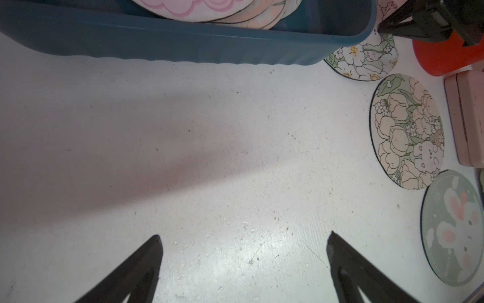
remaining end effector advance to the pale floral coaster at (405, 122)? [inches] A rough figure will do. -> 8 inches
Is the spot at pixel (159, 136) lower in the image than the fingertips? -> no
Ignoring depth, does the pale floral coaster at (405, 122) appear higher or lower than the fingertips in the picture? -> higher
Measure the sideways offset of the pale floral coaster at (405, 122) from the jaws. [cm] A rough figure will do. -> 27 centimeters right
